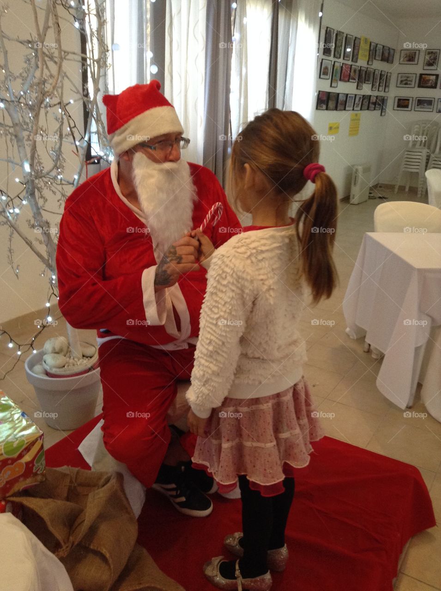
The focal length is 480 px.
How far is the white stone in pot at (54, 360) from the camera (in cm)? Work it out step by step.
Opposite edges: (42, 361), (66, 360)
True span ≈ 10.2 cm
Span in the image = √((66 − 42)² + (361 − 360)²) = 24 px
Depth = focal length × true span ÷ span in the image = 480 × 10.2 ÷ 24 = 204.0 cm
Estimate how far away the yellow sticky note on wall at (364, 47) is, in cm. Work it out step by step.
Opposite edges: (365, 37), (362, 61)
True span ≈ 35.3 cm
Span in the image = √((365 − 362)² + (61 − 37)²) = 24 px
Depth = focal length × true span ÷ span in the image = 480 × 35.3 ÷ 24 = 706.0 cm
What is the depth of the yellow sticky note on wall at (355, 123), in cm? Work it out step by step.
Opposite edges: (356, 113), (353, 136)
True span ≈ 36.1 cm
Span in the image = √((356 − 353)² + (136 − 113)²) = 23 px
Depth = focal length × true span ÷ span in the image = 480 × 36.1 ÷ 23 = 753.4 cm
